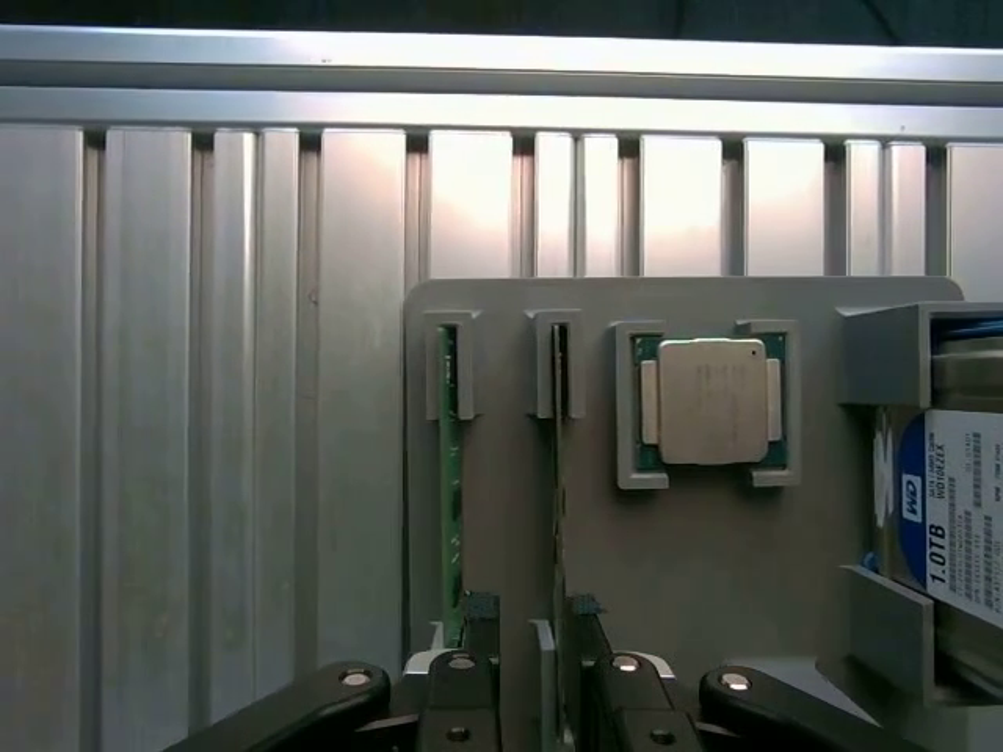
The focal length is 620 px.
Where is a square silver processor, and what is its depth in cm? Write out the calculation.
Location: (712, 379)
Edge pixels: (713, 339), (713, 464)
Size in pixels = 464 - 339 = 125 px
Real size ≈ 4.3 cm
Depth = focal length × real size / size in pixels = 620 × 4.3 / 125 = 21.3 cm
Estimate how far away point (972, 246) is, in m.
0.237
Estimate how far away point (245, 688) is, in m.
0.225
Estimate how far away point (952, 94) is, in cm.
23.9
